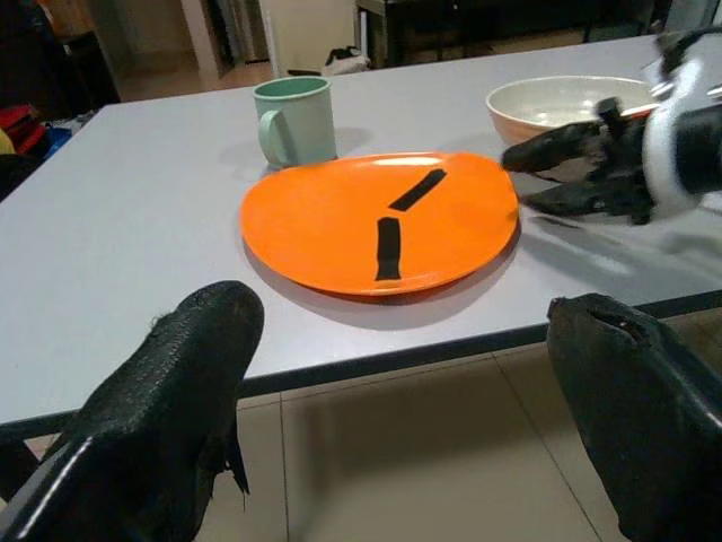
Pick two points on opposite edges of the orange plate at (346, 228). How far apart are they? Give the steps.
Actual span ≈ 21.2 cm
Edge pixels: (244, 240), (517, 210)
Span in the image = √((517 − 244)² + (240 − 210)²) = 275 px
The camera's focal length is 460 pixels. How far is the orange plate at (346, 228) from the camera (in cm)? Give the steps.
Depth = focal length × actual span ÷ span in the image = 460 × 21.2 ÷ 275 = 35.5 cm
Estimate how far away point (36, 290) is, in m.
0.347
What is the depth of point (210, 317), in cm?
7.7
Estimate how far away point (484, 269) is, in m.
0.312
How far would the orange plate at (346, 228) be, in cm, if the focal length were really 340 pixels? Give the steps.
Depth = focal length × actual span ÷ span in the image = 340 × 21.2 ÷ 275 = 26.2 cm
